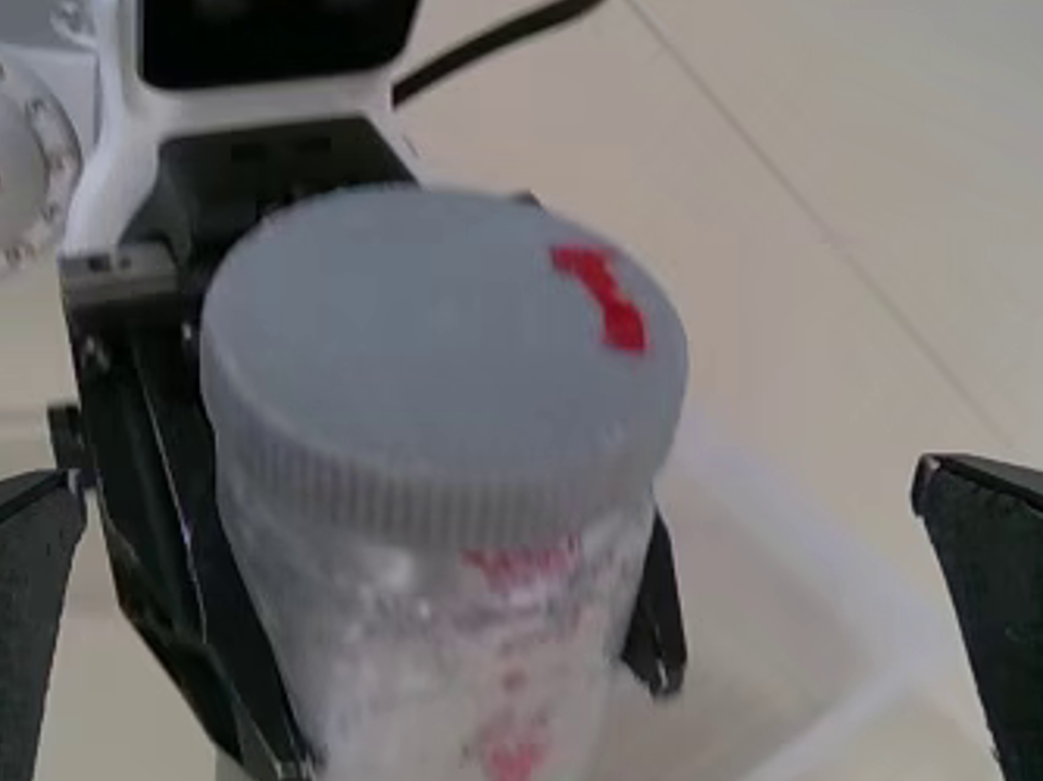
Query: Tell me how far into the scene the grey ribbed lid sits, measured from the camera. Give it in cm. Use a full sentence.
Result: In this image, the depth of the grey ribbed lid is roughly 11.1 centimetres.
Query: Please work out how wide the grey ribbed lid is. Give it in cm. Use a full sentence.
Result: The estimated width of the grey ribbed lid is 4.4 centimetres.
